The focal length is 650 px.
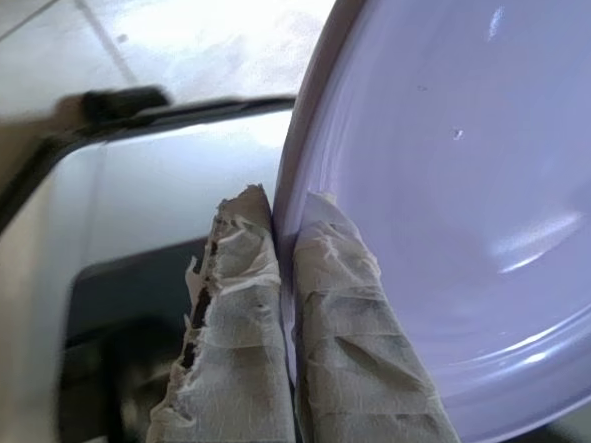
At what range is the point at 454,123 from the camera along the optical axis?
0.542ft

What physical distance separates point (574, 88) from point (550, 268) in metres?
0.057

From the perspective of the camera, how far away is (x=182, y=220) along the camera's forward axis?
0.494 m

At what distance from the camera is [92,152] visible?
443mm

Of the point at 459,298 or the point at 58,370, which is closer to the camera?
the point at 459,298

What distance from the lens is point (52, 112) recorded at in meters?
0.656

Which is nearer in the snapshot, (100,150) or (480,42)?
(480,42)

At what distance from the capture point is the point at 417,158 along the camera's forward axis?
6.50 inches

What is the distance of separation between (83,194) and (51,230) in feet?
0.111

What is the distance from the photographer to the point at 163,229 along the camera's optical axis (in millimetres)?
487

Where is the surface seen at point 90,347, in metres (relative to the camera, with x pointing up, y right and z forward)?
(-0.103, -0.169, 0.516)

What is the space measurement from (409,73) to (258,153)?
0.373 meters

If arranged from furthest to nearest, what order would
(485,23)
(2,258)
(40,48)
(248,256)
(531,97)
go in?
(40,48)
(2,258)
(531,97)
(485,23)
(248,256)

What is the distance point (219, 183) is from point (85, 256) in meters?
0.116

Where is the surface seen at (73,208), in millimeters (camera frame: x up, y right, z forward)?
(9, -157, 445)

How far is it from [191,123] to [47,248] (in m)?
0.138

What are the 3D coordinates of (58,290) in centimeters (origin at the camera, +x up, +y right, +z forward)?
(-5.0, -17.3, 45.7)

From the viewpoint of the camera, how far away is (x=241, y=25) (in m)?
0.746

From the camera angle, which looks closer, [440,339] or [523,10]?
[523,10]

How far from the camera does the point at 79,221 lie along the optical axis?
0.451 meters

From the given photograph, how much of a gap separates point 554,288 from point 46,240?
34.5 centimetres

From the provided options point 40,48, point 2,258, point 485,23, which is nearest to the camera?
point 485,23

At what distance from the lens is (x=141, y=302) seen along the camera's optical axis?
1.637 feet
